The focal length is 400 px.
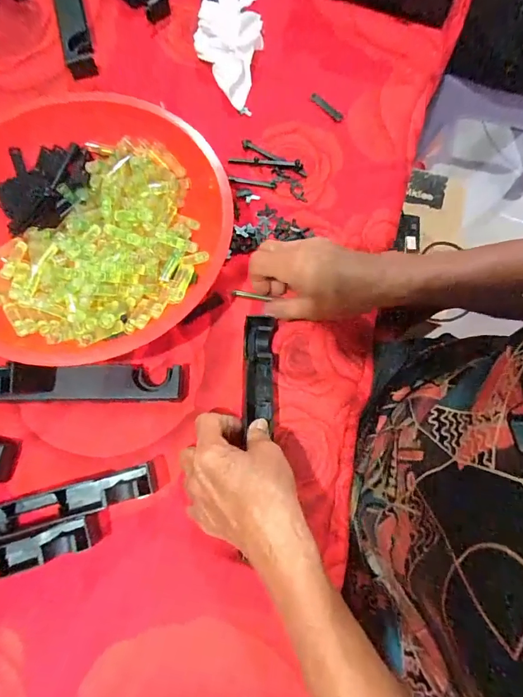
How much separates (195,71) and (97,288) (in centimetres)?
30.8

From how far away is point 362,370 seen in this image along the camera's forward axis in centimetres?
39.0

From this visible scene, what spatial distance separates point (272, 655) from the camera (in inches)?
12.40

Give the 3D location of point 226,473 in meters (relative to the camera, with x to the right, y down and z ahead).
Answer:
(-0.024, 0.082, 0.275)

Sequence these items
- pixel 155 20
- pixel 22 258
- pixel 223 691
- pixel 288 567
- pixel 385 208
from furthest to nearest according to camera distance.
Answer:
pixel 155 20 → pixel 385 208 → pixel 22 258 → pixel 223 691 → pixel 288 567

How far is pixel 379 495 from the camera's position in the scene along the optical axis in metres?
0.329

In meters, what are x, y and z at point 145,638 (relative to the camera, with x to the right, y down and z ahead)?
(-0.089, 0.219, 0.318)

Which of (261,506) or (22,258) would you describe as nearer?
(261,506)

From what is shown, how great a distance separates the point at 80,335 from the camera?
1.099 ft

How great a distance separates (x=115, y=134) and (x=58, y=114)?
0.173 feet

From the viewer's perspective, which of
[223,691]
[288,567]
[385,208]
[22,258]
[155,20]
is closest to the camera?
[288,567]

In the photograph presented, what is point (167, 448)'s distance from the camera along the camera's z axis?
34.9cm

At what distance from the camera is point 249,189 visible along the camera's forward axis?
0.420m

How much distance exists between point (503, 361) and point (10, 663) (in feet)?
1.321

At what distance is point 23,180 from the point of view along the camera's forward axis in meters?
0.371

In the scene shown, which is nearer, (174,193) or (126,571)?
(126,571)

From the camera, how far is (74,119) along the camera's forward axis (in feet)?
1.200

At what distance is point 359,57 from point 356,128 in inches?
4.13

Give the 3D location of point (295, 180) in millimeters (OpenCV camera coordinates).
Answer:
(37, -184, 430)

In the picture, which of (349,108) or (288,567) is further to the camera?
(349,108)

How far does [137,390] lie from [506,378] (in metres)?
0.266

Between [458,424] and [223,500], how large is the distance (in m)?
0.164

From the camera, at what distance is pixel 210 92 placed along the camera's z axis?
0.452 metres
